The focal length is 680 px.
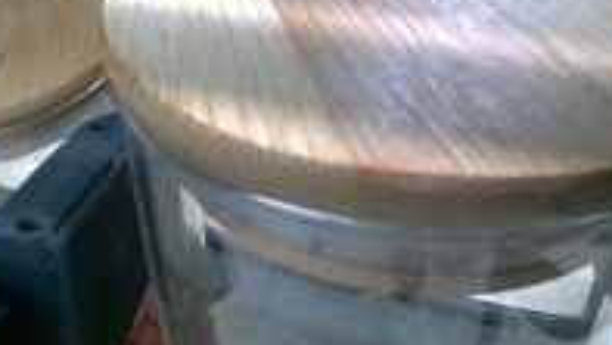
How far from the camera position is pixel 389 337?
0.054 m

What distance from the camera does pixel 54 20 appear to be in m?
0.160

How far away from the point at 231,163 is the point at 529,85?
2.4 centimetres

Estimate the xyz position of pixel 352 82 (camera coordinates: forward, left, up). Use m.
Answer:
(0.051, -0.004, 0.007)

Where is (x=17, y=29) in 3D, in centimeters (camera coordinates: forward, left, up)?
(15.7, 6.8, 3.4)

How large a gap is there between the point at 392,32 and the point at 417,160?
17 mm

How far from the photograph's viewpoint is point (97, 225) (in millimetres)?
74

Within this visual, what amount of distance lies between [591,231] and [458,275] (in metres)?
0.010

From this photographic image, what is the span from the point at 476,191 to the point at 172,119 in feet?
0.072

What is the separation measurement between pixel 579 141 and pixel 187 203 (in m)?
0.030

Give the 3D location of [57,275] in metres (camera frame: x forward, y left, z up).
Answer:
(0.067, 0.024, -0.010)

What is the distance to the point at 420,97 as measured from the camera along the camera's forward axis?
50mm

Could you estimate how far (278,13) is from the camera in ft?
0.193

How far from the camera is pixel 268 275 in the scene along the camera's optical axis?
0.053 m

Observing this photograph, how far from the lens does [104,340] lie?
0.254 ft

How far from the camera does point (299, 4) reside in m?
0.060

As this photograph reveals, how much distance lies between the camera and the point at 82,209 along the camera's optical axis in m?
0.070
